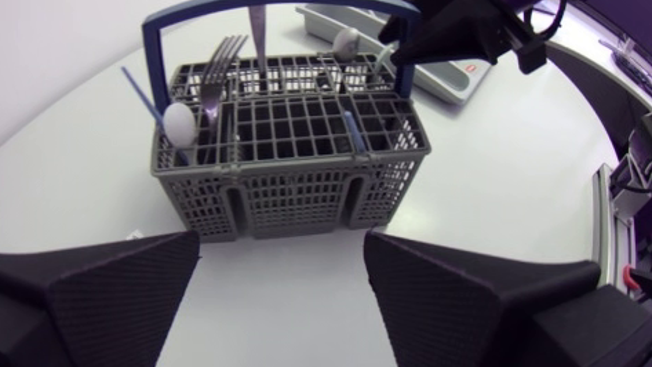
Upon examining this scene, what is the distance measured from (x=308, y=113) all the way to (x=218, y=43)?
40.0 centimetres

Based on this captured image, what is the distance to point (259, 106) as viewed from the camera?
0.248 metres

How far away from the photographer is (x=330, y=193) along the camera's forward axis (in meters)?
0.259

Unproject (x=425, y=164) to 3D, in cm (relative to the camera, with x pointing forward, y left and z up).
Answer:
(39.2, -12.9, 2.2)

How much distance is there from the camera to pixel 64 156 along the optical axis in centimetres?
33.6

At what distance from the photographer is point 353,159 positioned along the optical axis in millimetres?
227

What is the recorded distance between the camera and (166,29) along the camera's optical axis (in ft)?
1.830

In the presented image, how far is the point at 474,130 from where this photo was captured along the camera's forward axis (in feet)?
1.460

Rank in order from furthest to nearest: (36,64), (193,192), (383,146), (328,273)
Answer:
(36,64) → (328,273) → (383,146) → (193,192)

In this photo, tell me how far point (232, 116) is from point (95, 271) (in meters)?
0.208

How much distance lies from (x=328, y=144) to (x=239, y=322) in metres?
0.176

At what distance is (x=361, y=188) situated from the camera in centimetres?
26.3

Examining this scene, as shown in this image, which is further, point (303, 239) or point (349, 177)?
point (303, 239)

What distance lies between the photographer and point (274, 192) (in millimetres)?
245

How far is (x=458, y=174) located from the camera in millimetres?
387

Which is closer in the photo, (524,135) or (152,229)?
(152,229)

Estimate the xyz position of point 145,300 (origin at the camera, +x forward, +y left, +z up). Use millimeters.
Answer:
(66, 45, -31)

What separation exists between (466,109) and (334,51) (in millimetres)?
283

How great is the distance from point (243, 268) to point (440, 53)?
0.836 feet

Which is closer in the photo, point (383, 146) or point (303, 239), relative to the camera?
point (383, 146)

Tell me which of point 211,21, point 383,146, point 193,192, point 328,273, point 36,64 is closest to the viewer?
point 193,192

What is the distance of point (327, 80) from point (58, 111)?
18.91 inches

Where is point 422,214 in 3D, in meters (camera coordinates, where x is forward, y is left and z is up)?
(0.346, -0.111, -0.036)
